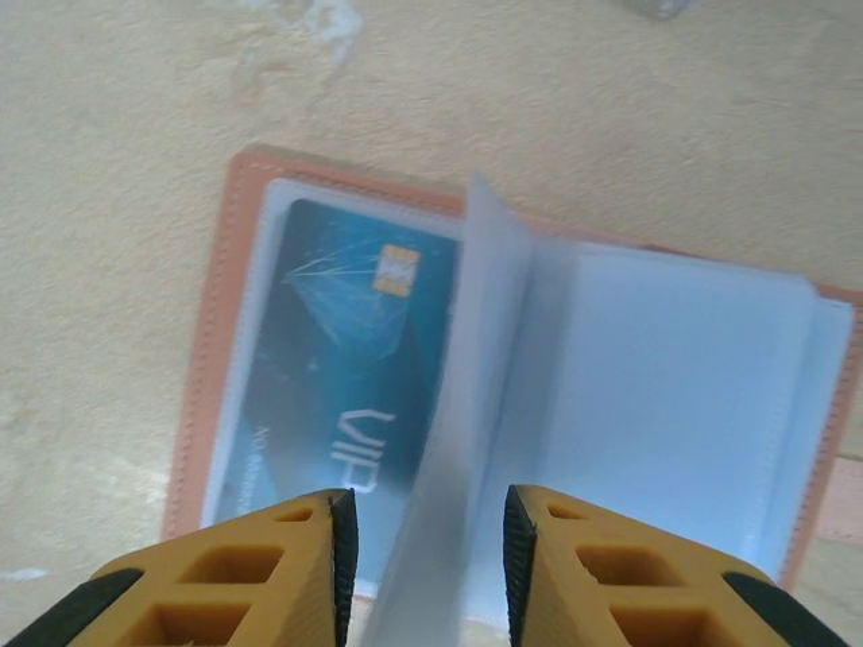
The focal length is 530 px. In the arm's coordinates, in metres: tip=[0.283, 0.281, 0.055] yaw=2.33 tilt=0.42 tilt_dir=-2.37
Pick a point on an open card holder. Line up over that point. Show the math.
Open card holder: at (205, 405)
Where the gripper would land: (432, 508)
Error right in the image ≈ -0.059 m
Error up in the image ≈ 0.010 m
Image right, in the arm's axes = (cos(yaw), sin(yaw)) = (cos(2.33), sin(2.33)) = (-0.688, 0.725)
Image up, in the arm's axes = (-sin(yaw), cos(yaw)) = (-0.725, -0.688)
Move = error right · image right + error up · image up = -0.059 · (-0.688, 0.725) + 0.010 · (-0.725, -0.688) = (0.033, -0.050) m
Goal = tip + move = (0.283, 0.281) + (0.033, -0.050) = (0.316, 0.231) m
Distance to move = √(0.033² + (-0.050)²) = 0.060 m
Lined up to begin with (within 0.02 m)? 0.060 ≥ 0.02, so no
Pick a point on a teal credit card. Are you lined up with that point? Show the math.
Teal credit card: at (336, 364)
Where the gripper would land: (432, 508)
Error right in the image ≈ -0.023 m
Error up in the image ≈ 0.022 m
Image right, in the arm's axes = (cos(yaw), sin(yaw)) = (cos(2.33), sin(2.33)) = (-0.688, 0.725)
Image up, in the arm's axes = (-sin(yaw), cos(yaw)) = (-0.725, -0.688)
Move = error right · image right + error up · image up = -0.023 · (-0.688, 0.725) + 0.022 · (-0.725, -0.688) = (0.000, -0.032) m
Goal = tip + move = (0.283, 0.281) + (0.000, -0.032) = (0.283, 0.249) m
Distance to move = √(0.000² + (-0.032)²) = 0.032 m
Lined up (within 0.02 m)? 0.032 ≥ 0.02, so no
